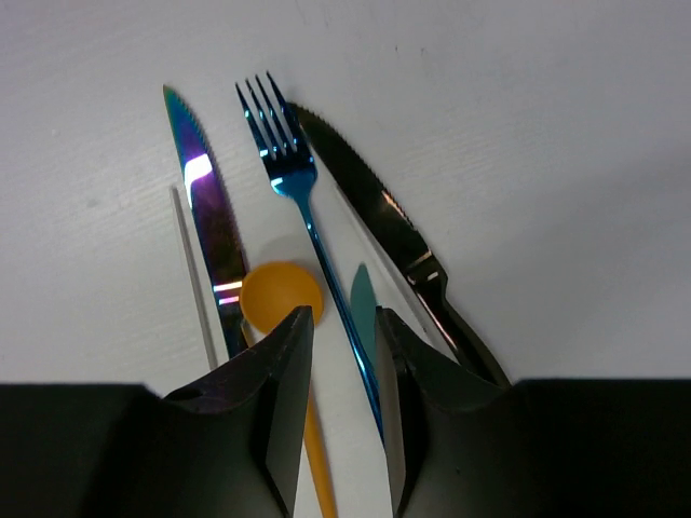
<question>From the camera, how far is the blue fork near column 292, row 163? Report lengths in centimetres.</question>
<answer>About 20.8 centimetres.</answer>
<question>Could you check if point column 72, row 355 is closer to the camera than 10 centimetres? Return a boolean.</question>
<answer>False</answer>
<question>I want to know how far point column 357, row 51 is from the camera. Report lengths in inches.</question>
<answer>Roughly 8.0 inches from the viewpoint.</answer>
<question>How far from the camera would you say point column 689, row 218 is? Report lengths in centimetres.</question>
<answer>20.7 centimetres, roughly.</answer>
